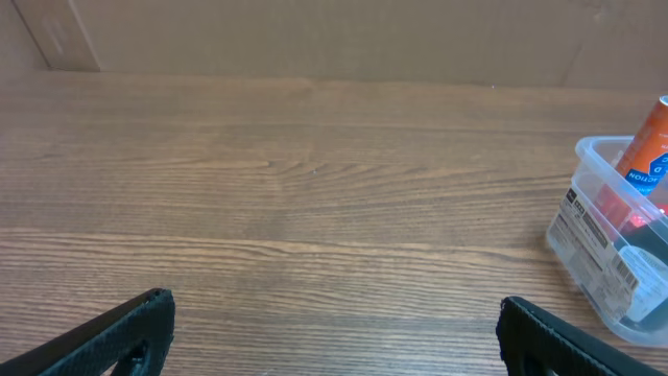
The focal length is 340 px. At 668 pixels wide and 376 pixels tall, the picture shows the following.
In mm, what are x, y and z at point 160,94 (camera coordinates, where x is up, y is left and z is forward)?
(148, 274, 529)

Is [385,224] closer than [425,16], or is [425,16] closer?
[385,224]

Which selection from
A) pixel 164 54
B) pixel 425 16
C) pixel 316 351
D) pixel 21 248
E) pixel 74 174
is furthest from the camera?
pixel 164 54

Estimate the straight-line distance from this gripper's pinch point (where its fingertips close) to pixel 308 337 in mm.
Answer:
162

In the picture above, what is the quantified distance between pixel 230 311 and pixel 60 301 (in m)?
0.132

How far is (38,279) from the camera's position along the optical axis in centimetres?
27.1

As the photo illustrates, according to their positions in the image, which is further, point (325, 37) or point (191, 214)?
point (325, 37)

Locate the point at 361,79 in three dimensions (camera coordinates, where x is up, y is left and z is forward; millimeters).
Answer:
(188, -46, 584)

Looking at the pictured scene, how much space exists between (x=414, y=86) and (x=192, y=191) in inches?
15.67

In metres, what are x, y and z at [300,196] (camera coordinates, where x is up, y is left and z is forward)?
(-0.008, 0.036, 0.354)

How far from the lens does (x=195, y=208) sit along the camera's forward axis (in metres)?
0.338

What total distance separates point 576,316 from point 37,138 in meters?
0.613

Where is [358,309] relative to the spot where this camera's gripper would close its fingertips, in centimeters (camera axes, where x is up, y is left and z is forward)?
(-5.8, -1.9, 16.3)

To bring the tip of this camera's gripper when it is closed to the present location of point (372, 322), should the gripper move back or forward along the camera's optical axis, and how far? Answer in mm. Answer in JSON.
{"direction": "forward", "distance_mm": 155}

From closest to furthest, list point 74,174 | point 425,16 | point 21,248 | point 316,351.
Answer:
1. point 316,351
2. point 21,248
3. point 74,174
4. point 425,16

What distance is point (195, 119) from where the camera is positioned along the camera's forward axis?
471 millimetres

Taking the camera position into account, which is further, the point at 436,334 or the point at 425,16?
the point at 425,16

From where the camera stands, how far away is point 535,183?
0.378m

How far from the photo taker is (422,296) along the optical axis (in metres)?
0.268

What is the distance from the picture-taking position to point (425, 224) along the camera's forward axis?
32.8cm

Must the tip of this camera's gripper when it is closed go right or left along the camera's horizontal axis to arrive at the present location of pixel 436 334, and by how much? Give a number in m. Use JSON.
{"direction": "right", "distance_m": 0.075}

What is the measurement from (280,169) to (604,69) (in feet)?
1.861

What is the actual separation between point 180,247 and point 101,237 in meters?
0.075

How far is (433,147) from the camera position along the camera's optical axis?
43.0cm

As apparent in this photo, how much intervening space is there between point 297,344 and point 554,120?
1.572ft

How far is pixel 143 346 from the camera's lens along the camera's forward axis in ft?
0.268

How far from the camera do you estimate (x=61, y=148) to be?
41.1 centimetres
